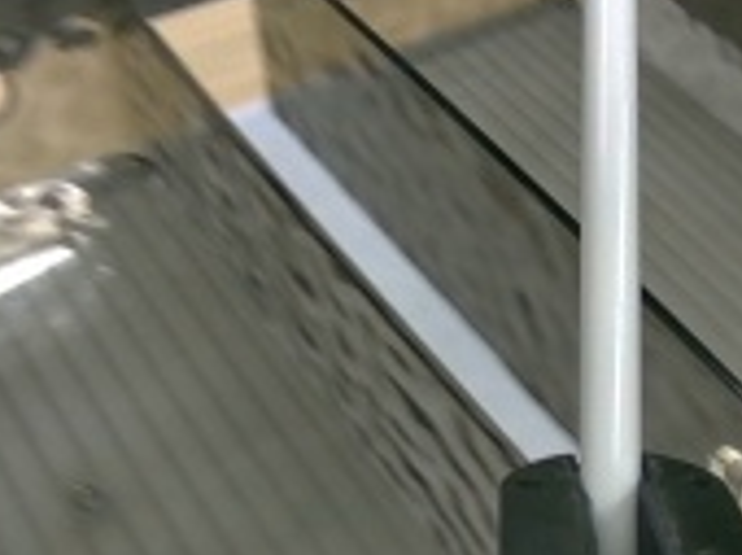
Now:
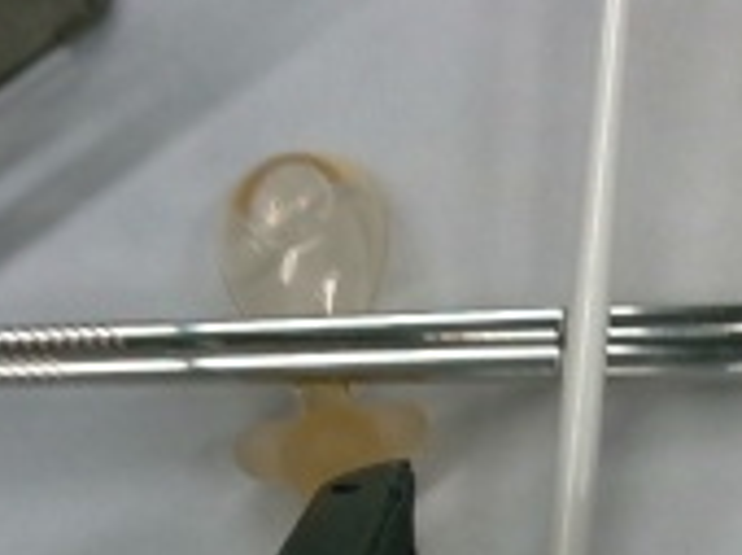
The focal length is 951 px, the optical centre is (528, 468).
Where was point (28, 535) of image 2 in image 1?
out of view
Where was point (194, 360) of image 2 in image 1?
out of view
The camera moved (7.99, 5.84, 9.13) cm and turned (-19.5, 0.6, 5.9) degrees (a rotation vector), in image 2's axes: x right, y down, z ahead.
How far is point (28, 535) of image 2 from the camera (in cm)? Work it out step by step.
Same point in image 1: out of view, so can't triangulate
Estimated depth ≈ 14.3 cm
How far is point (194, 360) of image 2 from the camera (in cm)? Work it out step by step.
Same point in image 1: out of view, so can't triangulate
Estimated depth ≈ 13.3 cm
